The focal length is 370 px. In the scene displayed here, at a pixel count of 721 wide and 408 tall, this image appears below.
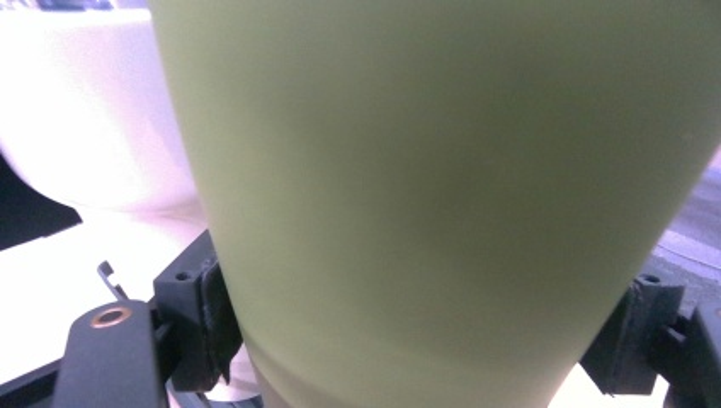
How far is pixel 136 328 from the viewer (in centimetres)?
6.1

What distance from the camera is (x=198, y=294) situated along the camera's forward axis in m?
0.069

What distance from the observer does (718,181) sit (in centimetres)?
185.0

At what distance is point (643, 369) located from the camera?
0.232ft

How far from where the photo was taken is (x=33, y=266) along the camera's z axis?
1.093 ft

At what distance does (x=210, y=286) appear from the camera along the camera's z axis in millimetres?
71

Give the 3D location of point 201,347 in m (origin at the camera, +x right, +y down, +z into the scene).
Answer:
(-0.031, 0.028, 0.071)

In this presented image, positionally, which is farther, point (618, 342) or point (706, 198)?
point (706, 198)

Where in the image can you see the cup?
(94, 119)

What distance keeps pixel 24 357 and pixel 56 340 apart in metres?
0.019

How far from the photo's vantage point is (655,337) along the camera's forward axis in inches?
2.70

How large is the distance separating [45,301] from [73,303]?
0.024 m

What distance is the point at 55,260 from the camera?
13.32 inches

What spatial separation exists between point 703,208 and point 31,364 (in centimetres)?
228.2

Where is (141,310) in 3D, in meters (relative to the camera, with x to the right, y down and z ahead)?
(-0.039, 0.019, 0.066)

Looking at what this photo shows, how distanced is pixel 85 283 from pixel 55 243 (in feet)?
0.244

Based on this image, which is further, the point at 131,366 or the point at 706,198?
the point at 706,198

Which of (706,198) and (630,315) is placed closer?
(630,315)

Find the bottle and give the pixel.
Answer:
(442, 186)
